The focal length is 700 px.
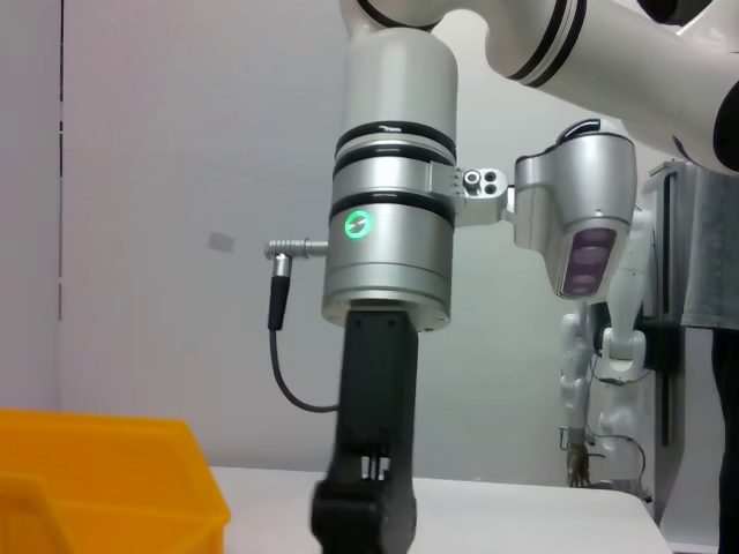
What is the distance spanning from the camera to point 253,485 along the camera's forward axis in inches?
29.23

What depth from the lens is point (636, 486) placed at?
171.0 centimetres

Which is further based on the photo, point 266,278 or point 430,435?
point 430,435

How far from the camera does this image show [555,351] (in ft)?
8.668

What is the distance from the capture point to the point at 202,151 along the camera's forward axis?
2.764ft

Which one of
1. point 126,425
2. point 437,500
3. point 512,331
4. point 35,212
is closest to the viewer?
point 126,425

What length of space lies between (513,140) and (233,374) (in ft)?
6.750

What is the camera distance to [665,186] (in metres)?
1.890

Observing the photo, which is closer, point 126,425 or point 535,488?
point 126,425

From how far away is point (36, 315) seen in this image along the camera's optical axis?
81.3 cm

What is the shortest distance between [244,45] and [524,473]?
2258 millimetres

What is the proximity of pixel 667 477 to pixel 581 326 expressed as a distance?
51.8 centimetres

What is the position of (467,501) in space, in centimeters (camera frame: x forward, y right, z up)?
(68.6, 10.2, -21.5)

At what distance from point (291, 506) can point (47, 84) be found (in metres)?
0.555

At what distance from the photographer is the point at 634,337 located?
5.700 feet

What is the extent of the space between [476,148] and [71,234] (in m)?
2.027

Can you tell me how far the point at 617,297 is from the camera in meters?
1.764

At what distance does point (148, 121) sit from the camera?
84.8 cm

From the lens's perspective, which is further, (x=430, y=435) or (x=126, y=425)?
(x=430, y=435)

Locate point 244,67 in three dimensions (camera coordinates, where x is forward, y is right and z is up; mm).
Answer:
(837, -139, 252)

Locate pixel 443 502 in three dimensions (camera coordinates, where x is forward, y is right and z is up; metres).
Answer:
(0.682, 0.080, -0.215)

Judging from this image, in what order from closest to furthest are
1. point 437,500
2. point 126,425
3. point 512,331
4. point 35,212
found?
point 126,425 → point 437,500 → point 35,212 → point 512,331

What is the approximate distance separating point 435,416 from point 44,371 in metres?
2.026
